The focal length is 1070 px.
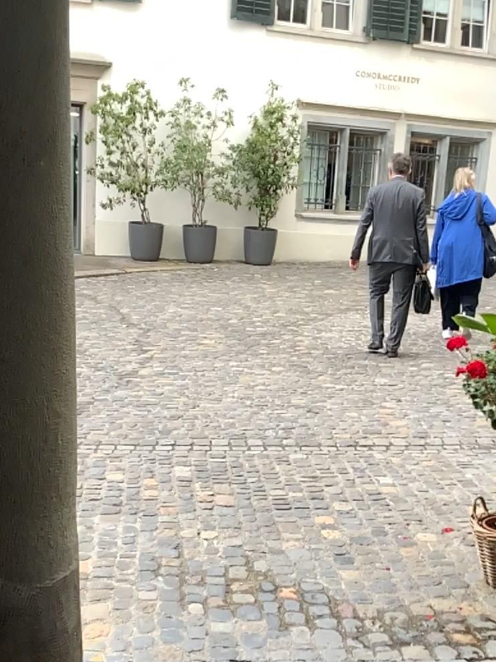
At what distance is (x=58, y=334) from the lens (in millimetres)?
2720

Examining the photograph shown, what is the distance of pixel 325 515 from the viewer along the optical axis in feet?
15.9

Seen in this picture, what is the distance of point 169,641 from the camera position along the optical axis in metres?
3.43

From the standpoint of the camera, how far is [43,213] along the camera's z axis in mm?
2670

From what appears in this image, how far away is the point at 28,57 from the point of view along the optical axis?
259 centimetres

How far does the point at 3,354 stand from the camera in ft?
8.75

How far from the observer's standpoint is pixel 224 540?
4.47 metres

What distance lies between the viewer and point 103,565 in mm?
4125
